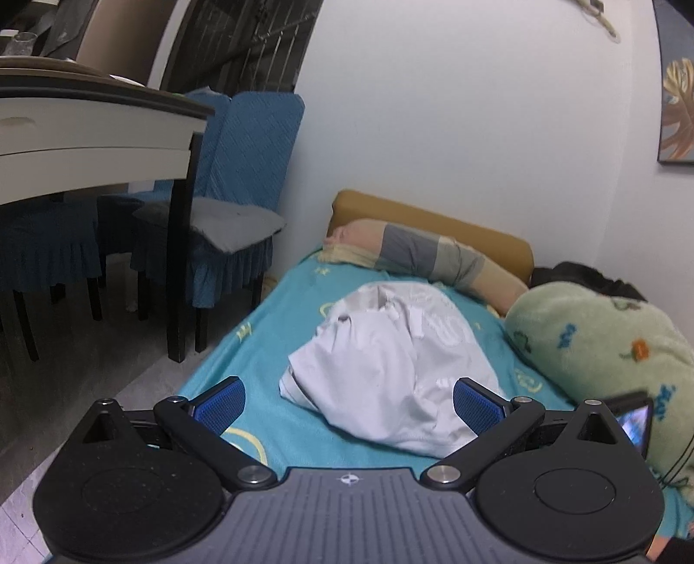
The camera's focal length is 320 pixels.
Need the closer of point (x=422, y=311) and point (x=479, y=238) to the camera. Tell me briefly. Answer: Of point (x=422, y=311) and point (x=479, y=238), the shallower in depth is point (x=422, y=311).
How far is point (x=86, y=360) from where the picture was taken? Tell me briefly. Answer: From the lens, point (x=86, y=360) is about 76.0 cm away.
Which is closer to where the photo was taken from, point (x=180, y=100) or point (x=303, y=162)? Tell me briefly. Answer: Measured from the camera, the closer of point (x=180, y=100) and point (x=303, y=162) is point (x=180, y=100).
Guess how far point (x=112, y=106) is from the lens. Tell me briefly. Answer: From the lens, point (x=112, y=106) is about 37.3 cm away.
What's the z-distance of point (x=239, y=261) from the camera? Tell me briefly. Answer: Seen from the camera, point (x=239, y=261) lies at a depth of 103.0 cm.
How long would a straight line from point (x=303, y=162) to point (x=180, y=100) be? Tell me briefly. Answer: The real-world distance between point (x=303, y=162) and point (x=180, y=100) is approximately 80.7 cm.
